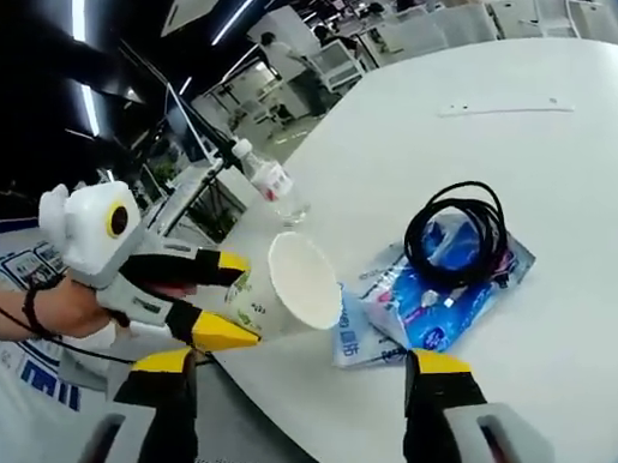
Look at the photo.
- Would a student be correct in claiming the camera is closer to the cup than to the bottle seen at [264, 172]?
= yes
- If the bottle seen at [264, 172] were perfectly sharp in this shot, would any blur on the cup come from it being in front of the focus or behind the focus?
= in front of the focus
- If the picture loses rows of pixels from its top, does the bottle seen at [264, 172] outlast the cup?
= no
